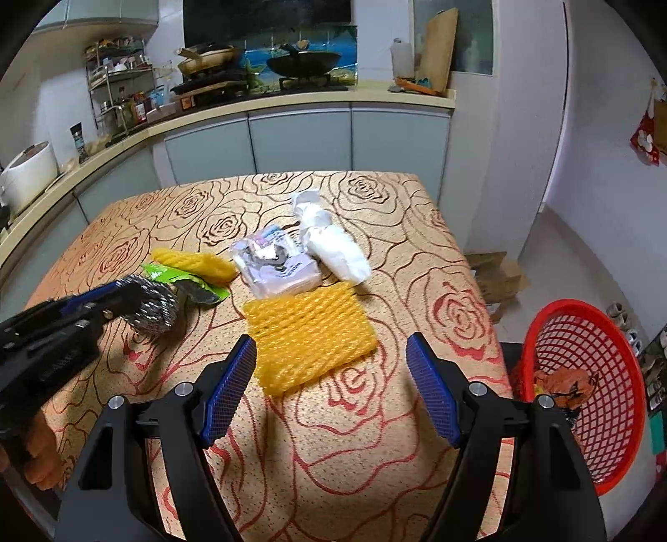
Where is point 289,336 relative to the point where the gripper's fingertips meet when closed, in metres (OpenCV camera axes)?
(-0.027, 0.002, 0.024)

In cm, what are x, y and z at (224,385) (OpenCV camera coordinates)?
(-3.8, 4.0, 7.9)

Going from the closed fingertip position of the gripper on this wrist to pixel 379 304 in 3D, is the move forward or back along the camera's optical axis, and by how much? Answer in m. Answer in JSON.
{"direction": "forward", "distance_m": 0.063}

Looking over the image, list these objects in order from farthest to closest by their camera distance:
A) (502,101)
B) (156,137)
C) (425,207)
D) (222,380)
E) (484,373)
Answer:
(156,137)
(502,101)
(425,207)
(484,373)
(222,380)

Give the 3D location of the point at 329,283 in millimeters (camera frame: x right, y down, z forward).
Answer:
(-1, 8, 210)

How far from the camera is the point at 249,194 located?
346 mm

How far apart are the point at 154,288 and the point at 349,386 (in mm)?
149

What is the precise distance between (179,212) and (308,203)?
0.782ft

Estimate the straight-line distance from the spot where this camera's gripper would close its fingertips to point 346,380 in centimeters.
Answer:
3.6

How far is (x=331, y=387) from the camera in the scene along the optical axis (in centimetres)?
14.6

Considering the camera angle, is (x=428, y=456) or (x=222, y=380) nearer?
(x=222, y=380)

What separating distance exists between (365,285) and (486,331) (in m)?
0.105

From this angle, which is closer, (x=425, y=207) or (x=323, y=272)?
(x=323, y=272)

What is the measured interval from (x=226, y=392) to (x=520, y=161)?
3.047 feet

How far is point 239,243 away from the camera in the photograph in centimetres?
21.8

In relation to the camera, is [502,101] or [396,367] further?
[502,101]

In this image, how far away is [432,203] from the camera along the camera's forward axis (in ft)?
1.000

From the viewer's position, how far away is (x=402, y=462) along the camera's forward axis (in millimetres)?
109

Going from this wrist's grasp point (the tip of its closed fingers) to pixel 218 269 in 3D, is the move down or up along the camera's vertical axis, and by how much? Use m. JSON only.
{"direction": "up", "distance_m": 0.040}

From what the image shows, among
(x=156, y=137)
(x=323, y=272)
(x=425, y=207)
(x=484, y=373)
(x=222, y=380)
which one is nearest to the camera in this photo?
(x=222, y=380)

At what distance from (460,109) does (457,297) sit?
0.859 m

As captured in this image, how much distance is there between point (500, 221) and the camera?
774 mm

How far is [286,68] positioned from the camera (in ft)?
2.530

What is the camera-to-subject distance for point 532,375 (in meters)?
0.135

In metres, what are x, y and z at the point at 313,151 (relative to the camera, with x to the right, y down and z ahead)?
(-0.064, -0.445, 0.856)

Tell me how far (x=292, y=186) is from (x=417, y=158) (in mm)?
729

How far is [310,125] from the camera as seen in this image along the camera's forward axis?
31.06 inches
